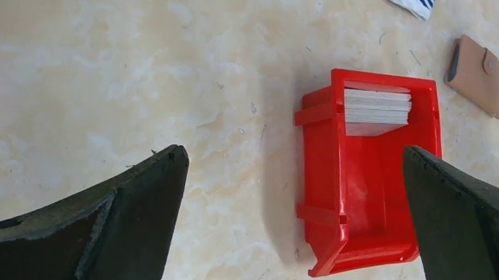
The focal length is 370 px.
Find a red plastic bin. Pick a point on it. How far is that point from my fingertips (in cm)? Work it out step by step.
Where the fingertips would meet: pixel (293, 155), depth ≈ 14.9 cm
Red plastic bin: pixel (369, 236), depth ≈ 38.6 cm
Ahead = object depth - fingertip depth = 38.6 - 14.9 = 23.7 cm
Right of the fingertips ≈ 7.9 cm
Down from the fingertips ≈ 11.5 cm
Total distance = √(ahead² + right² + down²) = √(23.7² + 7.9² + 11.5²) = 27.5 cm
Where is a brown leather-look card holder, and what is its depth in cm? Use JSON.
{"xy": [479, 77], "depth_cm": 48.3}
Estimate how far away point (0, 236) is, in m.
0.061
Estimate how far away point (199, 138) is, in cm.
33.3
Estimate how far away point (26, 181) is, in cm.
27.2
